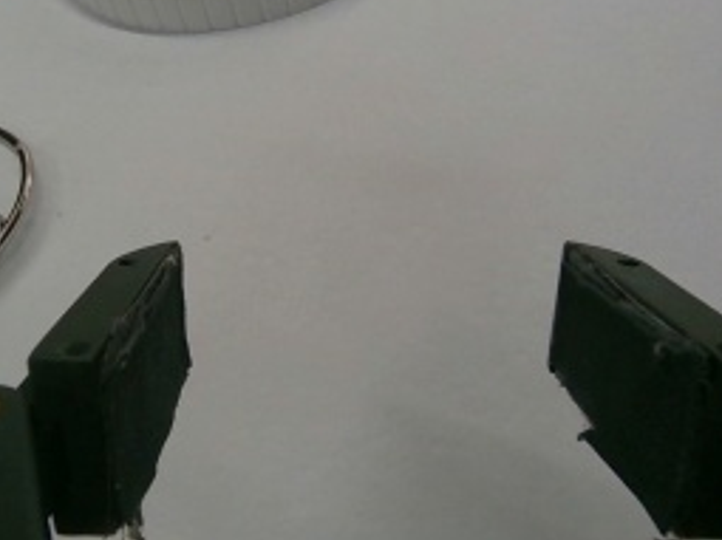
Operator: I'm wondering how far the spot at 332,18 is from the spot at 559,433. In cm, please. Use a full sentence.
Robot: Taking depth into account, the spot at 559,433 and the spot at 332,18 are 16.5 cm apart.
Operator: I want to know how far the spot at 533,448 is from the camera. In cm, please. Use a full sentence.
Robot: The spot at 533,448 appears at a camera distance of 14.4 cm.
Operator: What's the as-the-crow-flies distance from the spot at 414,250 to the spot at 83,213, in cm? Use a full sentence.
Robot: Measured point to point, the spot at 414,250 and the spot at 83,213 are 10.4 cm apart.
Operator: Check which of the spot at 83,213 and the spot at 86,374 is farther from the camera. Use a full sentence.
Robot: Seen from the camera, of the spot at 83,213 and the spot at 86,374 the further one is the spot at 83,213.
Operator: Estimate depth: the spot at 414,250. In cm, please. Use a full sentence.
Robot: The estimated depth of the spot at 414,250 from the camera is 17.3 cm.
Operator: How much deeper does the spot at 332,18 sit in the image than the spot at 559,433, in cm? Use a full sentence.
Robot: The spot at 332,18 sits deeper in the scene than the spot at 559,433, by 8.2 cm.
